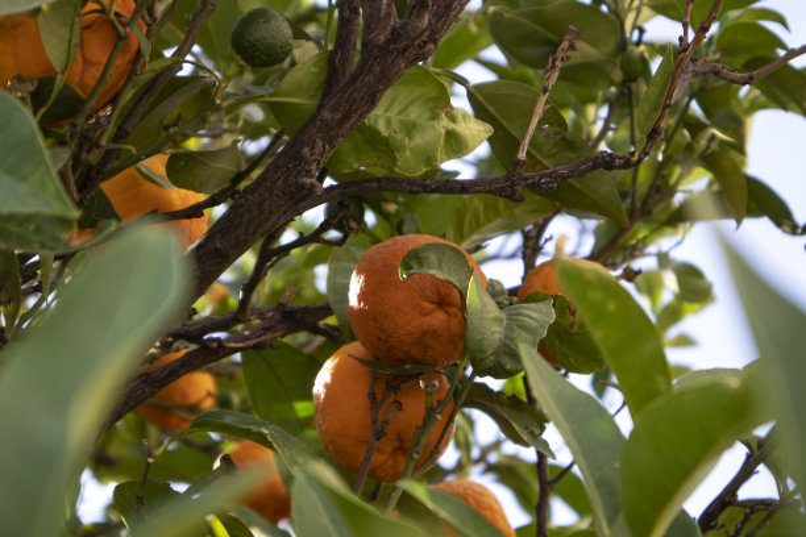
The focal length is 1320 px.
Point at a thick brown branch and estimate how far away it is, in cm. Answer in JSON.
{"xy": [473, 186], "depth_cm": 69.4}
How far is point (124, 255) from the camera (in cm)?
42.3
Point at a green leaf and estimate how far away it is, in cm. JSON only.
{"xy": [390, 124], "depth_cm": 72.0}
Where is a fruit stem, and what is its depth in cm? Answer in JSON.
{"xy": [428, 427], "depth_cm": 71.3}
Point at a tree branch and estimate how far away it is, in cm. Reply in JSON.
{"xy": [217, 349], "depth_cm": 80.9}
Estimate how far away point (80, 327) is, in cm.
41.5
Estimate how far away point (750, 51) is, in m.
0.965
